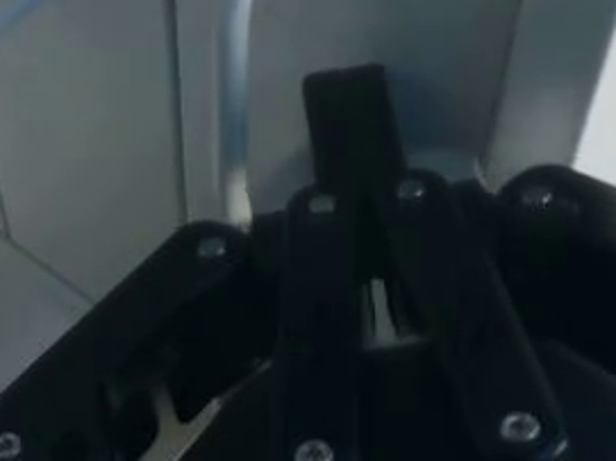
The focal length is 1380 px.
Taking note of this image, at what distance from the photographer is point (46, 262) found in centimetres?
42.2

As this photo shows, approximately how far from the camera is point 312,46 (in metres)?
0.26

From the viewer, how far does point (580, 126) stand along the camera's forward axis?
9.01 inches

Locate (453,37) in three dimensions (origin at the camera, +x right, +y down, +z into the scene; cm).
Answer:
(2.4, -3.2, 23.5)

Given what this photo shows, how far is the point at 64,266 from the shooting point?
1.358 feet

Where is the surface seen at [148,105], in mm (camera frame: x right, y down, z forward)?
(-36, -29, 315)

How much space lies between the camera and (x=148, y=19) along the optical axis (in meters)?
0.29

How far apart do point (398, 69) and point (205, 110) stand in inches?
2.48

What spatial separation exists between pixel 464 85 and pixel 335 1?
0.03m

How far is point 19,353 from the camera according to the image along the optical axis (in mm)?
1289

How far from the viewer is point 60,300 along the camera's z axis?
429 mm

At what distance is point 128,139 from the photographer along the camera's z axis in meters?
0.33

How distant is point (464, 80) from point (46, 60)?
0.13 metres

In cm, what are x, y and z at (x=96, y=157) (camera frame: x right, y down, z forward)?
(-5.4, -1.9, 35.0)

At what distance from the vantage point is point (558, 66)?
8.82 inches
